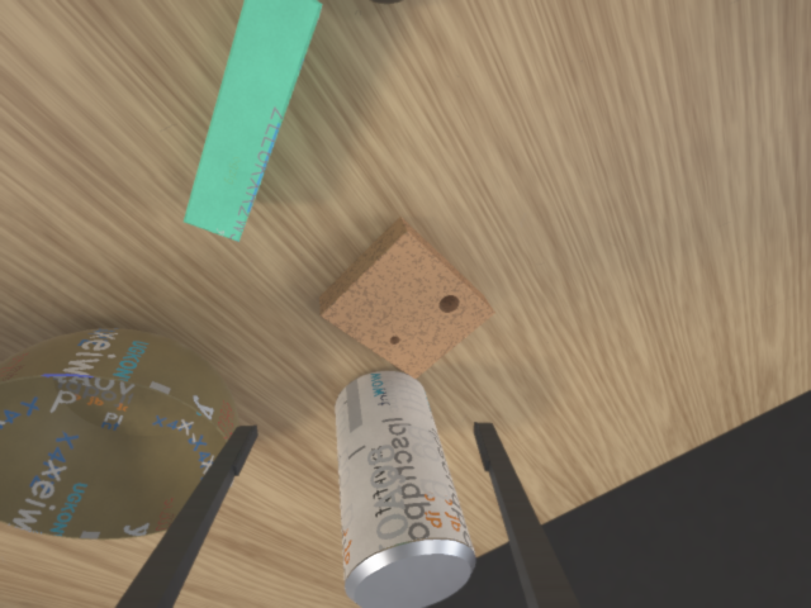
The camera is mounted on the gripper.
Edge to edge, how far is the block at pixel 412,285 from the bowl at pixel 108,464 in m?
0.063
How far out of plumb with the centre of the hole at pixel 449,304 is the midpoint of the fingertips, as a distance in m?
0.057
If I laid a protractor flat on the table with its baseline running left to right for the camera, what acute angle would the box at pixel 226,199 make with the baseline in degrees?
62
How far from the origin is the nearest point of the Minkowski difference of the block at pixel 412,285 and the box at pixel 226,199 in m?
0.060
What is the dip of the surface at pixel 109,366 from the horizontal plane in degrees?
89
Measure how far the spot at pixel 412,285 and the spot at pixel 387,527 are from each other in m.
0.120
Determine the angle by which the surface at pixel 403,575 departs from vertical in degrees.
90
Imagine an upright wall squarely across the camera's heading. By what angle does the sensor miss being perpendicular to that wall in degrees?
35
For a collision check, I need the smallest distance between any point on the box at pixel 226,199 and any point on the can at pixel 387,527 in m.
0.131
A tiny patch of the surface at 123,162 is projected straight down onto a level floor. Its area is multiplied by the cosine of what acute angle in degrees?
0
